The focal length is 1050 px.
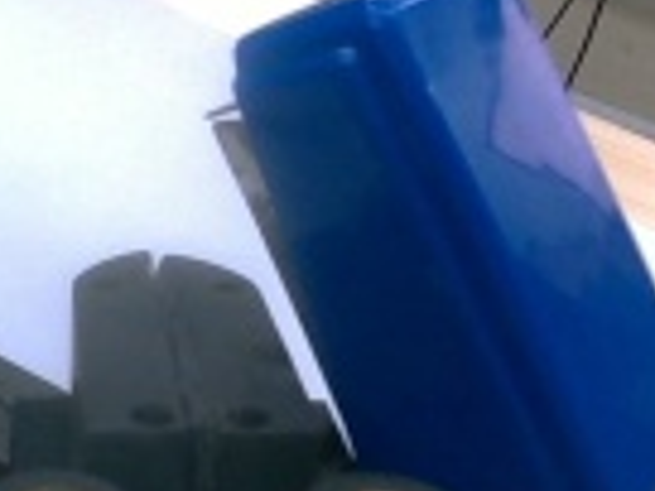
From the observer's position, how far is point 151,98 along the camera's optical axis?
11.15 inches

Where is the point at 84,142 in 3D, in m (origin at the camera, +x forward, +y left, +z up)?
(0.257, 0.061, 0.026)

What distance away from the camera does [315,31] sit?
7.0cm

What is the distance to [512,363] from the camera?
71 mm

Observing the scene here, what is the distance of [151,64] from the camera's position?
0.977 feet

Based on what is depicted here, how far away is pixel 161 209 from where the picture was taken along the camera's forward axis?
24.4cm

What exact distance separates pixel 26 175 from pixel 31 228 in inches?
0.80

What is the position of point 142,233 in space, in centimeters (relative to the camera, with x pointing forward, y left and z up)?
(23.3, 4.2, 0.3)

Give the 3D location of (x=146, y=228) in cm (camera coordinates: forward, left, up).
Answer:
(23.6, 4.1, 0.4)

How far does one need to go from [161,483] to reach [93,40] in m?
0.254

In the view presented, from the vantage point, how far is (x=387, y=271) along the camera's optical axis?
71 mm

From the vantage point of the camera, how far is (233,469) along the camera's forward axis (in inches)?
2.61

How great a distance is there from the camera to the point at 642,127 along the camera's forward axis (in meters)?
1.430

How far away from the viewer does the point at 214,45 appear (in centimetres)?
31.8
